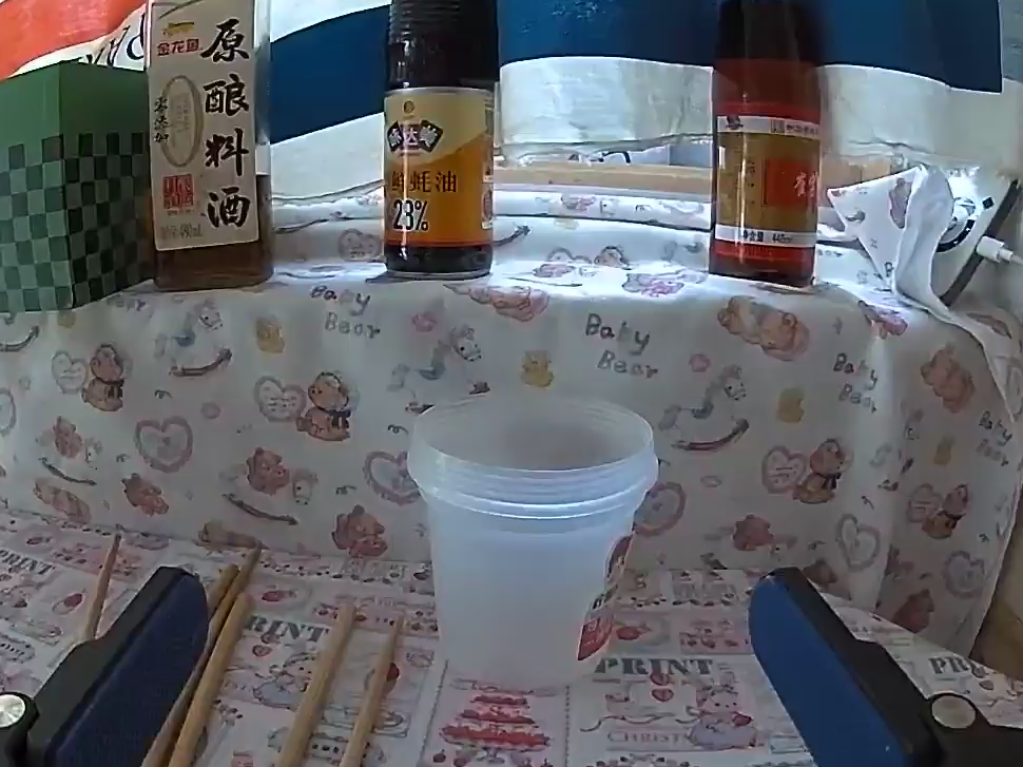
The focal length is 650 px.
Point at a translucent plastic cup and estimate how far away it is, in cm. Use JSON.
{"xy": [536, 484], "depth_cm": 21.4}
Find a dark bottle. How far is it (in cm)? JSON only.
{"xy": [765, 189], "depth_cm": 30.8}
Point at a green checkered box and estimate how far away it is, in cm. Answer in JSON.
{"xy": [20, 179], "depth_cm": 26.7}
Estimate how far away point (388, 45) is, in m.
0.308
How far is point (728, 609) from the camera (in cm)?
29.7
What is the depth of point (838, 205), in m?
0.378
